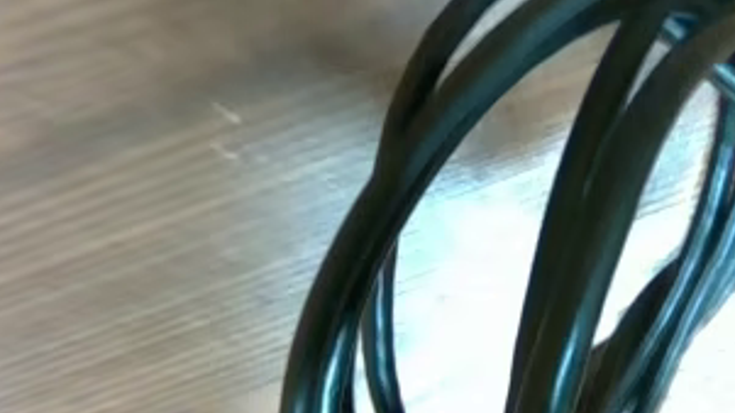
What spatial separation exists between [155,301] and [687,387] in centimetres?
16.5

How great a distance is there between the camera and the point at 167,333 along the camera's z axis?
0.764ft

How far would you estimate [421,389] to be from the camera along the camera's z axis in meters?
0.245

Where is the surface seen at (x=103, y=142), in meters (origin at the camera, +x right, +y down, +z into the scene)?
(-0.061, -0.015, 0.205)

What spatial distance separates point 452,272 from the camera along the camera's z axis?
0.738 ft

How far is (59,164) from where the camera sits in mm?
208

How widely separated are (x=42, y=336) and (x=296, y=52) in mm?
106

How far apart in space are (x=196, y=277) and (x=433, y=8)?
9.6 centimetres

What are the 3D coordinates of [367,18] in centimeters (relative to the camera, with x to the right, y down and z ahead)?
(0.1, -4.4, 19.0)

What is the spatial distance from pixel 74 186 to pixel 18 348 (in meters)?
0.053

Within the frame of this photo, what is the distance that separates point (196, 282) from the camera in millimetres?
225

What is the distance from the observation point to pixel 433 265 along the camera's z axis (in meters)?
0.224

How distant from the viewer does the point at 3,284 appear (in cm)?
22.4

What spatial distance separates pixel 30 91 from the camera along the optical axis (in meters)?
0.199

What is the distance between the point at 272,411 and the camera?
247mm

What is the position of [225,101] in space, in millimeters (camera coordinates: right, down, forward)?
(-33, -25, 200)
